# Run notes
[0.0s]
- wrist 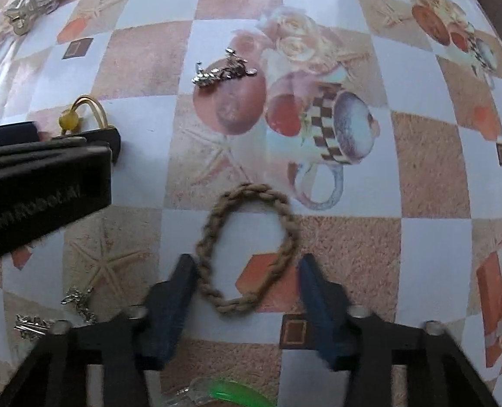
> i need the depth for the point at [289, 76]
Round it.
I'd estimate 6 inches.
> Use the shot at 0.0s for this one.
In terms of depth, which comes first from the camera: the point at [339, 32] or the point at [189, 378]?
The point at [189, 378], it seems.
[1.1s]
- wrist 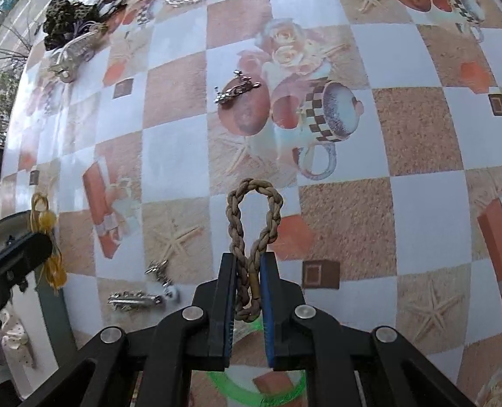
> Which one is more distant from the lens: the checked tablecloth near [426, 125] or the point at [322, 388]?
The farther one is the checked tablecloth near [426, 125].
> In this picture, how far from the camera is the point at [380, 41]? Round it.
Depth: 7 inches.
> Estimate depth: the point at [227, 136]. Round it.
Roughly 8 inches from the viewpoint.
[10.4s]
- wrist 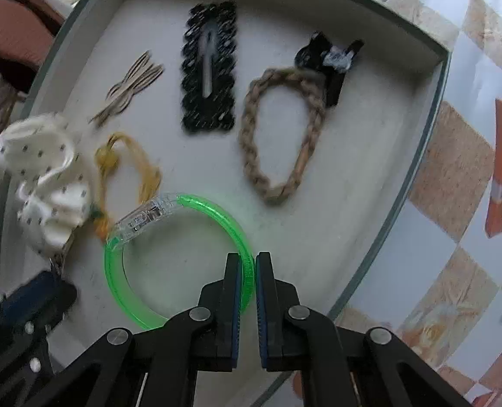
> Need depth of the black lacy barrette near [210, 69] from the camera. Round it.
Close to 5 inches.
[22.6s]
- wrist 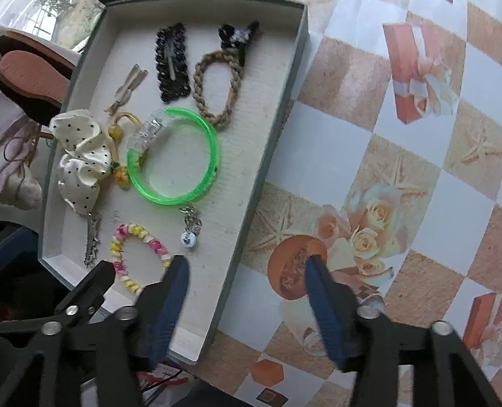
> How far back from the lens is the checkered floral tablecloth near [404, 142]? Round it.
Depth: 7 inches.
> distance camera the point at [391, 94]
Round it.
Roughly 7 inches.
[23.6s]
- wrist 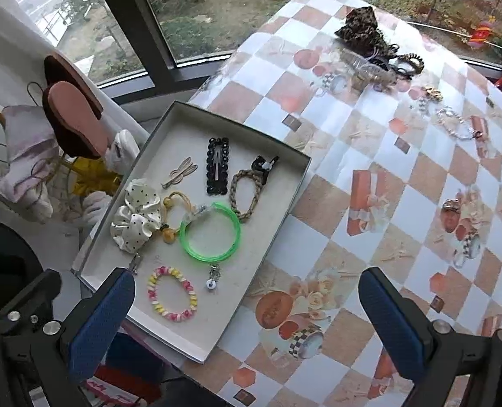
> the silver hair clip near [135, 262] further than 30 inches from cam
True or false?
false
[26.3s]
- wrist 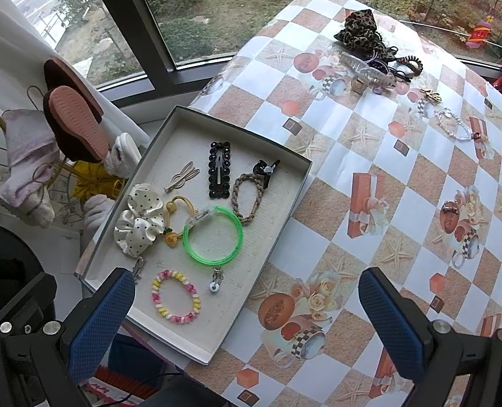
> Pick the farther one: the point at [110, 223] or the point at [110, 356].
The point at [110, 356] sits farther back.
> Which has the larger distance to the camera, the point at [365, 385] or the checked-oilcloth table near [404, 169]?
The checked-oilcloth table near [404, 169] is further.
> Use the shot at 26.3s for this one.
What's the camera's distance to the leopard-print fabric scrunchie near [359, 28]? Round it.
Roughly 15 inches.
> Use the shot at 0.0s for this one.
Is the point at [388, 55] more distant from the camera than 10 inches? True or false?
false
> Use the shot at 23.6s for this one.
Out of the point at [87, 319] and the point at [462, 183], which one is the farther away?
The point at [462, 183] is deeper.
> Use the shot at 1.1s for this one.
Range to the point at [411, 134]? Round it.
I'd estimate 6 inches.
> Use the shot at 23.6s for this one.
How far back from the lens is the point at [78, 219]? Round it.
That's 35 inches.
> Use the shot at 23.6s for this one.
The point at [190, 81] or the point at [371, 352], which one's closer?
The point at [371, 352] sits closer.
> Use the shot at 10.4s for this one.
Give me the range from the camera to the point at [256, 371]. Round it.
It's 6 inches away.
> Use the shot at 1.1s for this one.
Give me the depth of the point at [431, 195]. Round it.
It's roughly 6 inches from the lens.
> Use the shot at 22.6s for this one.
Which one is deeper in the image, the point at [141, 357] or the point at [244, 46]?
That would be the point at [244, 46].
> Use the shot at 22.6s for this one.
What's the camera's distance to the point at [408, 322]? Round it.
Around 7 inches.
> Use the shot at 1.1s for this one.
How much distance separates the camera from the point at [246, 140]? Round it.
It's about 7 inches away.
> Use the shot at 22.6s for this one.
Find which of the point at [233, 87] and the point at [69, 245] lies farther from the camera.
The point at [69, 245] is the more distant one.
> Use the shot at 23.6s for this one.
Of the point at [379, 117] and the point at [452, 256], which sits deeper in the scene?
My answer is the point at [379, 117].
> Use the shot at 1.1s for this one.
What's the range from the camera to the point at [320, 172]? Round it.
Somewhere near 7 inches.
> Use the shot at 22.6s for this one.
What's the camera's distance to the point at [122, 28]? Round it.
The point at [122, 28] sits about 9 inches away.
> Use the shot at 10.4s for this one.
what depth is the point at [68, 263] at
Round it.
6 inches or so.
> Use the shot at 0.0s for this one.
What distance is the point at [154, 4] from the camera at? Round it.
It's about 6 inches away.
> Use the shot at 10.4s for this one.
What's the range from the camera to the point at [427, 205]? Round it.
5 inches.
